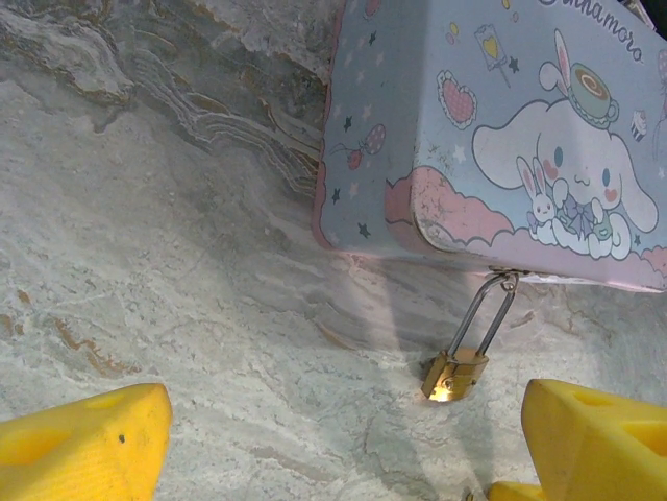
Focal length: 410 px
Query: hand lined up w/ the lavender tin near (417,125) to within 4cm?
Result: no
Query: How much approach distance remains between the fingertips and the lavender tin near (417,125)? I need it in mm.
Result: ~61mm
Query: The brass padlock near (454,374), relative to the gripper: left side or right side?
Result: right
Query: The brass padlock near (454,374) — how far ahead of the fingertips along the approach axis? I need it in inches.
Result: ~3.5in
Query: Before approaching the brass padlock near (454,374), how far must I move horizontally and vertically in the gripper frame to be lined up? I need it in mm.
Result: 56mm to the right, 72mm down
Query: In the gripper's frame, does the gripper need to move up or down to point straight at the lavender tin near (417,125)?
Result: up
